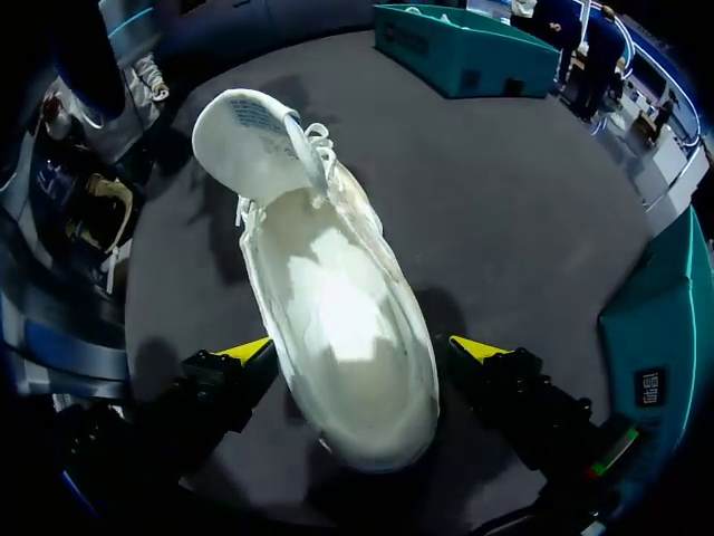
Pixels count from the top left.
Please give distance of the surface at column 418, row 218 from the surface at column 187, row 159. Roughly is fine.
Around 17 inches

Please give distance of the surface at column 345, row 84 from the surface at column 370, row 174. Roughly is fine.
Around 10 inches

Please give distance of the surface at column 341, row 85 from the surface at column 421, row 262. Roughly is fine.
Around 15 inches

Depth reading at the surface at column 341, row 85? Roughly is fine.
Around 14 inches

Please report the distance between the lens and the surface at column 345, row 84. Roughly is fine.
Around 14 inches

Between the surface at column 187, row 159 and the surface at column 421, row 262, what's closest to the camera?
The surface at column 421, row 262

